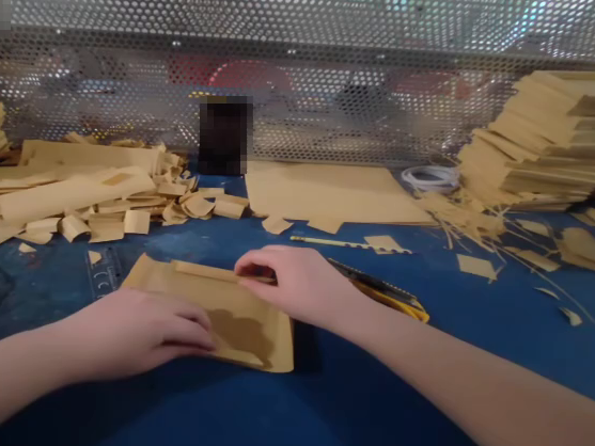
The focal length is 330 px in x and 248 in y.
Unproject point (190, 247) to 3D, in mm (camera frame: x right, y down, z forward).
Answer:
(-133, 41, 406)

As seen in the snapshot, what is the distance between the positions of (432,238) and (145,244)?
0.396m

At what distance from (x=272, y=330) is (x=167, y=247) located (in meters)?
0.171

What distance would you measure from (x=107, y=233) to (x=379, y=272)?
34.6cm

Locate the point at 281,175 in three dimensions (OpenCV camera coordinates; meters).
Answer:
(-0.029, -0.105, 0.571)

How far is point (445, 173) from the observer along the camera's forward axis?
0.709 meters

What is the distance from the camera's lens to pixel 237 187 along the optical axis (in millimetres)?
549

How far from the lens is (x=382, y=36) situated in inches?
18.41

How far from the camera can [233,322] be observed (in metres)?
0.341

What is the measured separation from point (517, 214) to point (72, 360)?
668mm

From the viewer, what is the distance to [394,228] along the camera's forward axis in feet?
1.760

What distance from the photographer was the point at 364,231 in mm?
514

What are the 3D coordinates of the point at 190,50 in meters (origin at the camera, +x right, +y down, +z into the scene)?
(-0.148, -0.326, 0.424)

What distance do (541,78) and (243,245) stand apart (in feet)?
1.679

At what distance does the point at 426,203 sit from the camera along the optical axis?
0.615 metres

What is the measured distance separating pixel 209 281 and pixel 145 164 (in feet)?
0.917

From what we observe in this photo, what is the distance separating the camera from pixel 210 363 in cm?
30.0

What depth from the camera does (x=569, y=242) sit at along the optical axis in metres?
0.584
